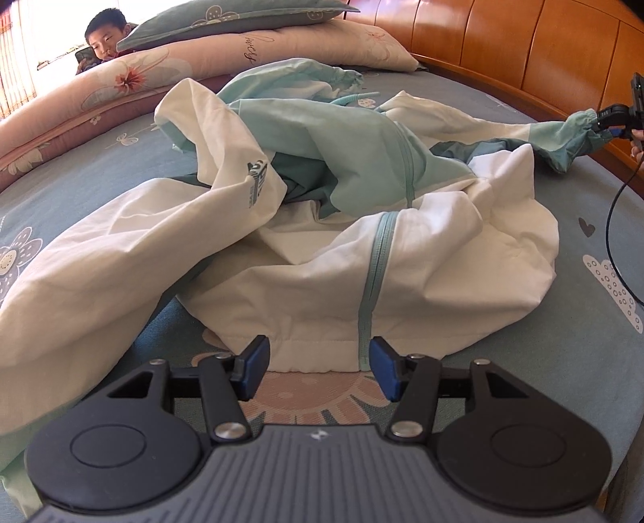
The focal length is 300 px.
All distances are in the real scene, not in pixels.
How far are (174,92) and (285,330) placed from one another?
213 mm

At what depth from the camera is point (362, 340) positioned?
0.203 meters

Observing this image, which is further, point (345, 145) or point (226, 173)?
point (345, 145)

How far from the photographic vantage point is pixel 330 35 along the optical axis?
712 millimetres

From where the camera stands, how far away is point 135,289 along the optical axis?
145 mm

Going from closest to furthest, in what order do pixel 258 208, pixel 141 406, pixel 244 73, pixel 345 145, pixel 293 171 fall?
pixel 141 406
pixel 258 208
pixel 345 145
pixel 293 171
pixel 244 73

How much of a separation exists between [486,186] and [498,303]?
4.22 inches

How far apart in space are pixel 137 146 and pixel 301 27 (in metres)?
0.629

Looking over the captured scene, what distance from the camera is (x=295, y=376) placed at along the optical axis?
7.80 inches

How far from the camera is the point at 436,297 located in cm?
16.6

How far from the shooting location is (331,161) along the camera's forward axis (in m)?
0.231

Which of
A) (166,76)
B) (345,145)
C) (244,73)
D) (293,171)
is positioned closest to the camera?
(345,145)

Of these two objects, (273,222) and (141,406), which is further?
(273,222)

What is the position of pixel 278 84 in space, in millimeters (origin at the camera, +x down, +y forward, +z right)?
(-255, 350, -56)

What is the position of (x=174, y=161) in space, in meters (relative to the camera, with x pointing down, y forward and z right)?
(-0.170, 0.405, -0.223)

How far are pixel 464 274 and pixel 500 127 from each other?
0.381 metres

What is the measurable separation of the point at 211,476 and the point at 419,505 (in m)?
0.039

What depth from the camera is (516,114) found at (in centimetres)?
63.7

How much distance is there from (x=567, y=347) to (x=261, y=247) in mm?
283

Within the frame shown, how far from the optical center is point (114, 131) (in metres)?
0.577

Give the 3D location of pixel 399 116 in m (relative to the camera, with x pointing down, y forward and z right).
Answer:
(-0.191, 0.326, 0.098)

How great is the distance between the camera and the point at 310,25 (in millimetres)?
714
